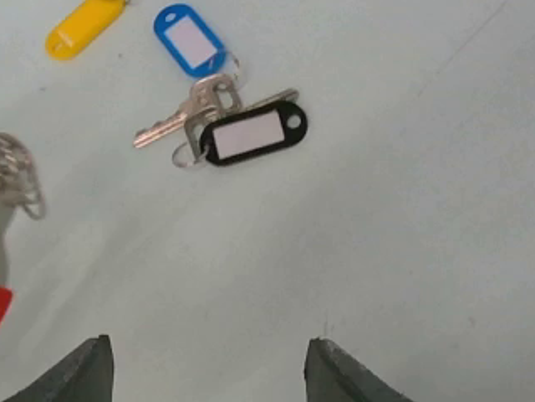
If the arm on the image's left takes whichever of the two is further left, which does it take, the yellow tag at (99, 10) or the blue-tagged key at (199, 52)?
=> The yellow tag
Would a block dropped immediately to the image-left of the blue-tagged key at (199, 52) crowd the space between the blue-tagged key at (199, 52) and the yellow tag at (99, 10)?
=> Yes
